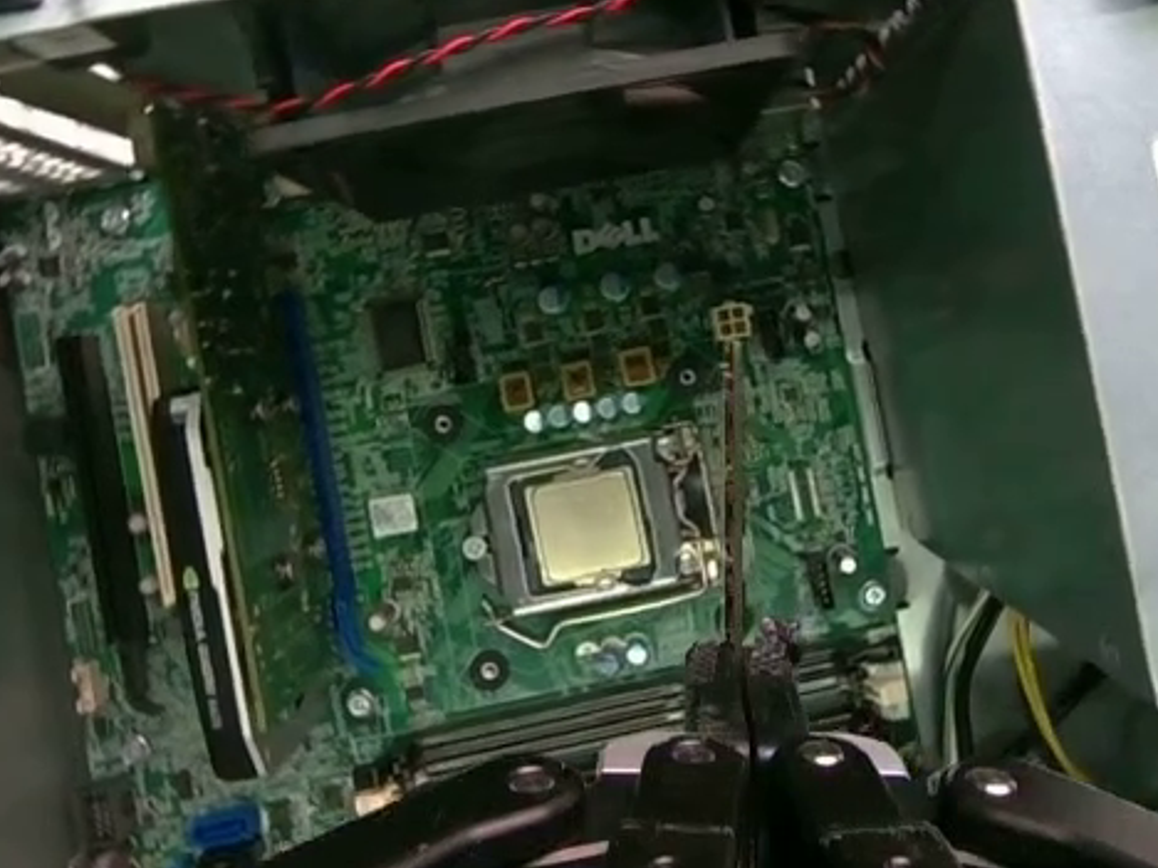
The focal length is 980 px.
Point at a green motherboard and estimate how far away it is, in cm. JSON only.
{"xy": [501, 372], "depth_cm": 29.7}
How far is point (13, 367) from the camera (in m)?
0.29
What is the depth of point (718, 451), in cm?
29.9
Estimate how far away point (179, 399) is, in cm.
22.5
